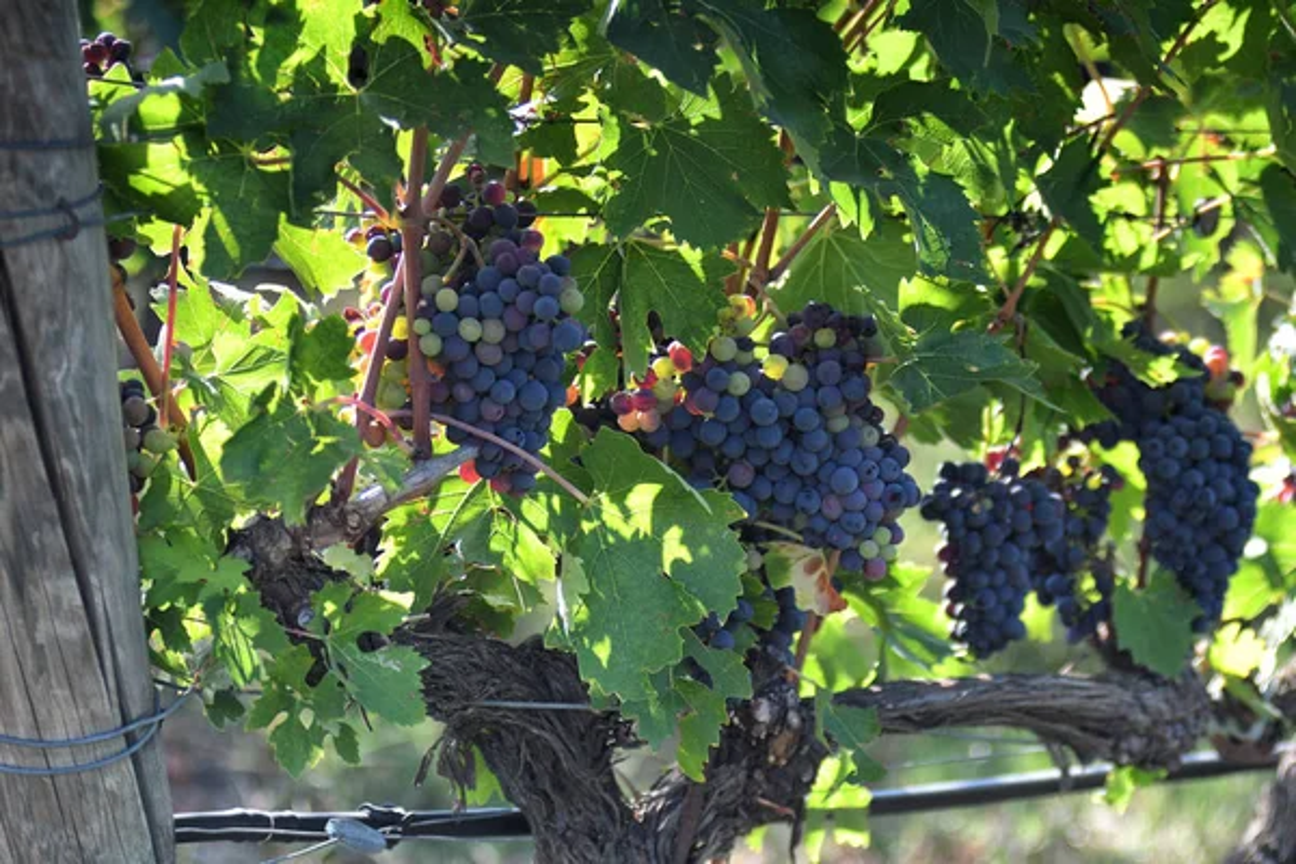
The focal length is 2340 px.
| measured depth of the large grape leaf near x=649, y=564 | 1.11 meters |
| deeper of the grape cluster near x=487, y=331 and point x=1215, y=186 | point x=1215, y=186 |
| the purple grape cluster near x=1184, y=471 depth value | 1.47 meters |
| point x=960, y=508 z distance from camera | 1.40 meters |
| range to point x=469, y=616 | 1.25 meters |
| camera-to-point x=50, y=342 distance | 0.96 meters |
